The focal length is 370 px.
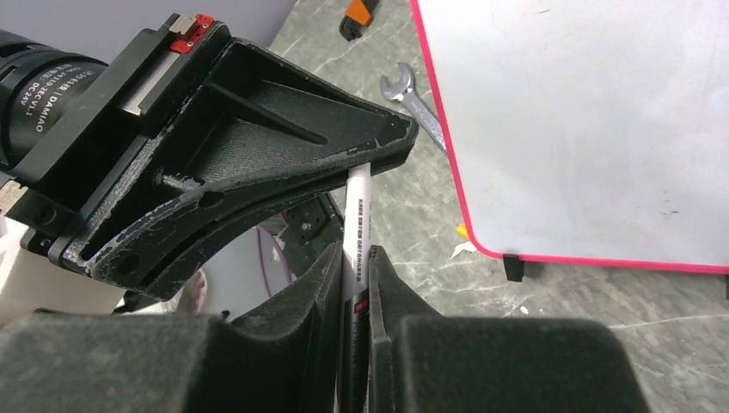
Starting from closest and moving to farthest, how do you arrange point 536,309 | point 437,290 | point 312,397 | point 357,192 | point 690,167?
1. point 312,397
2. point 357,192
3. point 690,167
4. point 536,309
5. point 437,290

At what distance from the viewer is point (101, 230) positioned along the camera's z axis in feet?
0.380

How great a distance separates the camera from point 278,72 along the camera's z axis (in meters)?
0.152

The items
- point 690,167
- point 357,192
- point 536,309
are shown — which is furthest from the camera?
point 536,309

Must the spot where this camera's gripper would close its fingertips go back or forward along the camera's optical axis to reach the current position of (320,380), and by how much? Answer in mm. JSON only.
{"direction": "back", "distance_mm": 68}

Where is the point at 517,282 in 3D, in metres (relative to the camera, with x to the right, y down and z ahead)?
(0.142, 0.076, 0.362)

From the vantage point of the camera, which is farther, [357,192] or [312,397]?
[357,192]

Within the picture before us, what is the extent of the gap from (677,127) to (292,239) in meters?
0.477

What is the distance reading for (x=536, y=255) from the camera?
0.320 m

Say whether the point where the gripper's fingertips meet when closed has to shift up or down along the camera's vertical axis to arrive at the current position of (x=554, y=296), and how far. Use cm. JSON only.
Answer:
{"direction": "down", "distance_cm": 6.5}

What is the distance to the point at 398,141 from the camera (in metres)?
0.146

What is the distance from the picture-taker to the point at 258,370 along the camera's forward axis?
1.88 inches

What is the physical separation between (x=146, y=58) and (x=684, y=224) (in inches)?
12.52

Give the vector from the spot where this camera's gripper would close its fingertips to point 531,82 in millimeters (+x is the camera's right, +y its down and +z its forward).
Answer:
(118, -104, 109)

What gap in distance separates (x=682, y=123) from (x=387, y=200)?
303 millimetres

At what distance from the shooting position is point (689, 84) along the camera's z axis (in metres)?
0.213

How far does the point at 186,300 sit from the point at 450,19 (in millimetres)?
766

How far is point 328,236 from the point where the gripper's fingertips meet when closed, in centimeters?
38.5

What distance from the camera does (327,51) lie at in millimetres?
567

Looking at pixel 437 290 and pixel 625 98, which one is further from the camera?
pixel 437 290

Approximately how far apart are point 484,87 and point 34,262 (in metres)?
0.273

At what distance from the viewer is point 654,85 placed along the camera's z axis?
0.729 feet

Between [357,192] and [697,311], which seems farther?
[697,311]

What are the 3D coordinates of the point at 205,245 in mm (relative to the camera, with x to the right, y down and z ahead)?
(-66, 16, 148)

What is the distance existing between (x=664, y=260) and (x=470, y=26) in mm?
217

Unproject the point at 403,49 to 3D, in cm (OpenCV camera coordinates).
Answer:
(4.1, -19.7, 47.3)

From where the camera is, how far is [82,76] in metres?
0.136
